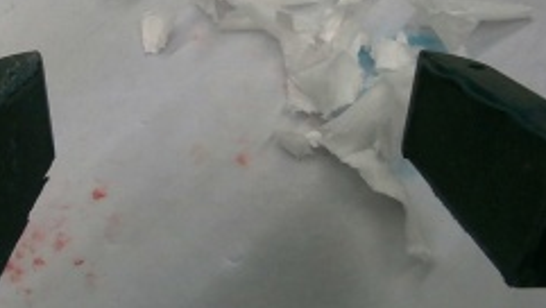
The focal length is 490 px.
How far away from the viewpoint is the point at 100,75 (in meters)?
0.170

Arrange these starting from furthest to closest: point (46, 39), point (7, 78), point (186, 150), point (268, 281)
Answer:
point (46, 39), point (186, 150), point (268, 281), point (7, 78)

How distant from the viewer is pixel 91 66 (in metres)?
0.173

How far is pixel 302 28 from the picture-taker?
169 millimetres

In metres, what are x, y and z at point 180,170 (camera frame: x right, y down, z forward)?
(-0.028, 0.005, 0.148)

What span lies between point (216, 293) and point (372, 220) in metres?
0.045

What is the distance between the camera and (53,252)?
0.460ft

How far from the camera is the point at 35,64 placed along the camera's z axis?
0.094 m

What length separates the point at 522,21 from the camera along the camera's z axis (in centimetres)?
16.1

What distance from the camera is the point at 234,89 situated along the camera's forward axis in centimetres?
16.1

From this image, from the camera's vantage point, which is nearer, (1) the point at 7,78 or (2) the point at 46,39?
(1) the point at 7,78

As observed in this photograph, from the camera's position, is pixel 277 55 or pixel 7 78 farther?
pixel 277 55

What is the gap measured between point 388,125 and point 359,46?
3.1 cm

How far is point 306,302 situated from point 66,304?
6.5 cm

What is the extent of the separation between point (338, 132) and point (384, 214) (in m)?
0.027

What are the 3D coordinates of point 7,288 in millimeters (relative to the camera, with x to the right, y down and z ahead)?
(-77, 39, 136)

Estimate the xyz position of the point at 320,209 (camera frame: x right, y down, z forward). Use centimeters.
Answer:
(1.2, 1.5, 13.8)

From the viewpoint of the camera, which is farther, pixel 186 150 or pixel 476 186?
pixel 186 150

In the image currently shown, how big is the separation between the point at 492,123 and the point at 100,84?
0.422ft

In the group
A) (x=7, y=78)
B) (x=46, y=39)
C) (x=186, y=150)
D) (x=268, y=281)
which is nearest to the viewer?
(x=7, y=78)

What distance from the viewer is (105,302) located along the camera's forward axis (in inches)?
5.20

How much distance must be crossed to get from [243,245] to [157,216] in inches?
1.07

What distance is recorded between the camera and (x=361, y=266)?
0.428ft
